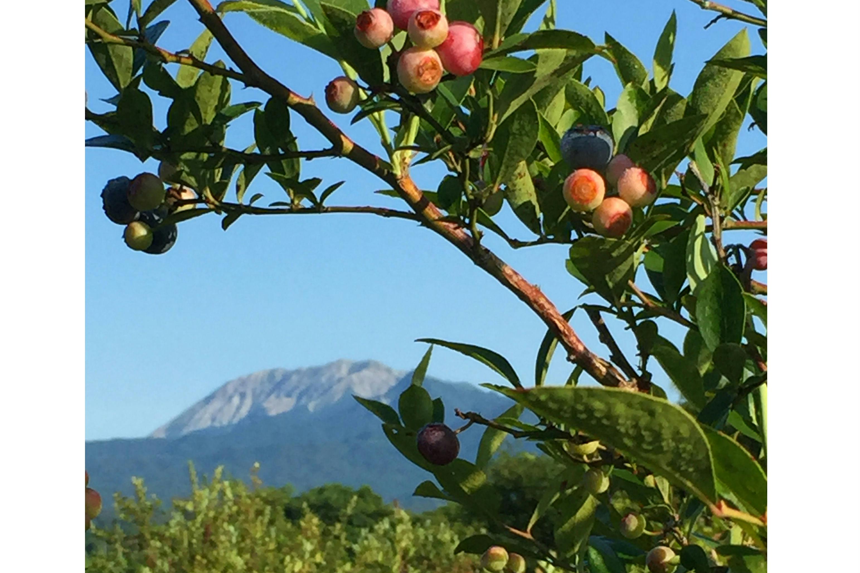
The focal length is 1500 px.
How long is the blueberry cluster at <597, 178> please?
1 inch
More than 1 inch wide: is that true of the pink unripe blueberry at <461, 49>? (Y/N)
N
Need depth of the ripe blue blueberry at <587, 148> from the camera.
15 inches
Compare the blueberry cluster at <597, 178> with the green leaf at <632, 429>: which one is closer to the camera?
the green leaf
